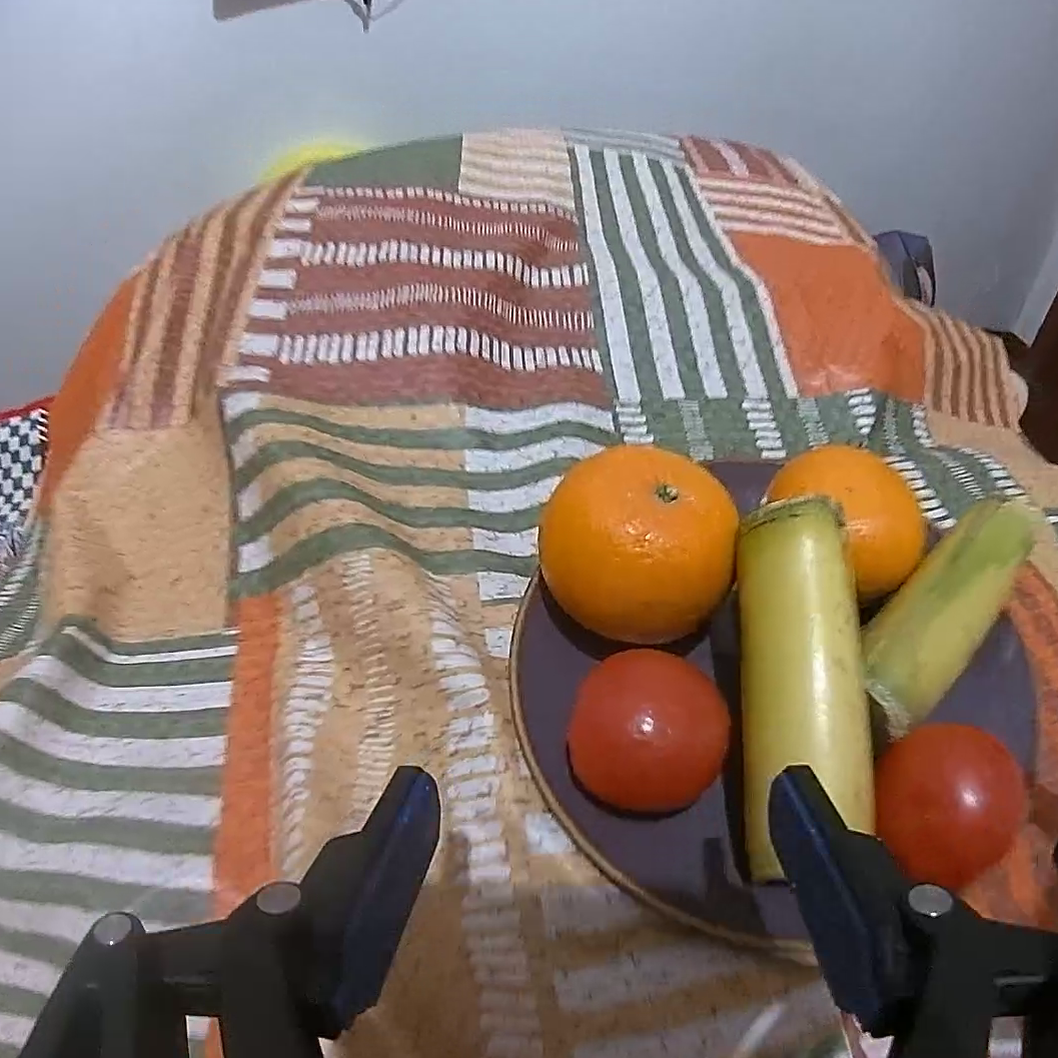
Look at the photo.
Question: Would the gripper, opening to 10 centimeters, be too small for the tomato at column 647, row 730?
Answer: no

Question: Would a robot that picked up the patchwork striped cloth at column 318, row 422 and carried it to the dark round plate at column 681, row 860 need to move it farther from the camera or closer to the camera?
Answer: closer

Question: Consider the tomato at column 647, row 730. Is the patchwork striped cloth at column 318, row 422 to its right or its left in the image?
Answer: left

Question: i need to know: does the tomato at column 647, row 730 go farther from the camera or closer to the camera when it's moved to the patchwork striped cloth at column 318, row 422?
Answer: farther

